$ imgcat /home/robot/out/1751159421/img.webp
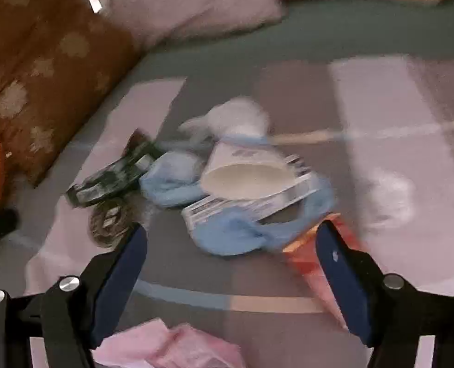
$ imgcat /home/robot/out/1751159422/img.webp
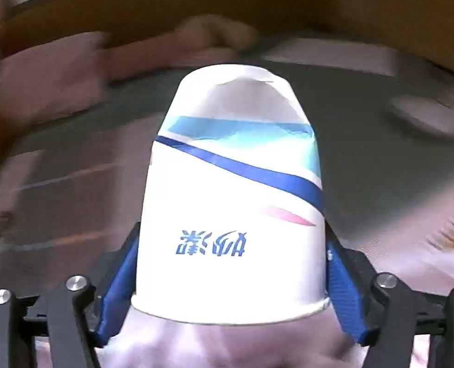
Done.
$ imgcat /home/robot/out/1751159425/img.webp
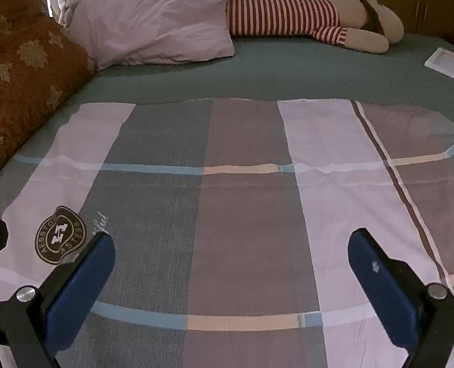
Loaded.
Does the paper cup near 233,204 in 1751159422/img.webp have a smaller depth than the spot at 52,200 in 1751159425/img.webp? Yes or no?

Yes.

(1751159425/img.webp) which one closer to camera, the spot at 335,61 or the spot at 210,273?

The spot at 210,273.

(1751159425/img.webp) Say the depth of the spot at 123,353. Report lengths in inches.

8.3 in.

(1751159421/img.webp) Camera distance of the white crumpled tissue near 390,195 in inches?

10.3 in.

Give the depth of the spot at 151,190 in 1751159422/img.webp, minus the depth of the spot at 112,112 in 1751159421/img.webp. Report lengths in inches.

-16.2 in.

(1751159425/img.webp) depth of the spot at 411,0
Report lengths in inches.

37.7 in.

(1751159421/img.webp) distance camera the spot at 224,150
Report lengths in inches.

11.3 in.

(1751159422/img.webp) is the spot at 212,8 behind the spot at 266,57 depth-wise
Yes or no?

Yes.

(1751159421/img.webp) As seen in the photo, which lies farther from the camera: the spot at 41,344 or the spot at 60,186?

The spot at 60,186.

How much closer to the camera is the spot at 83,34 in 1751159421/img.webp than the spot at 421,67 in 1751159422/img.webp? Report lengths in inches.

15.1 in.

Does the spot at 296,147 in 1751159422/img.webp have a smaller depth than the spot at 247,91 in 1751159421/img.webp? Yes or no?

Yes.

